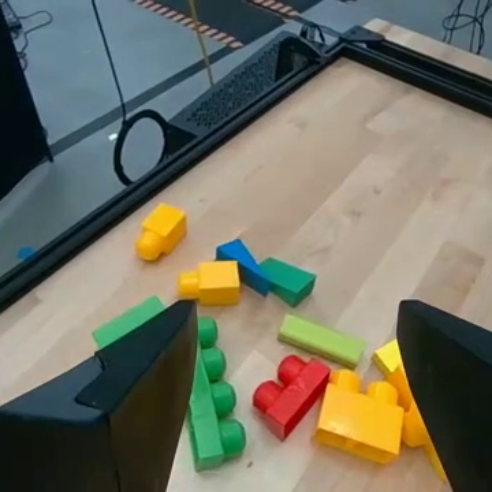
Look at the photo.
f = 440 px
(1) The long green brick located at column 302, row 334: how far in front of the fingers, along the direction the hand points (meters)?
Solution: Roughly 0.259m.
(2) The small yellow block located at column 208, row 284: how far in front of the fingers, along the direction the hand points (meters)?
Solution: Roughly 0.280m.
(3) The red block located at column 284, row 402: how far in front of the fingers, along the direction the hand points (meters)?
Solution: Roughly 0.191m.
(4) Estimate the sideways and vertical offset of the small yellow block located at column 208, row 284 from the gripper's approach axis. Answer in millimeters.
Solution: 56mm to the left, 115mm down.
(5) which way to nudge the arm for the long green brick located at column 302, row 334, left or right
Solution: Right.
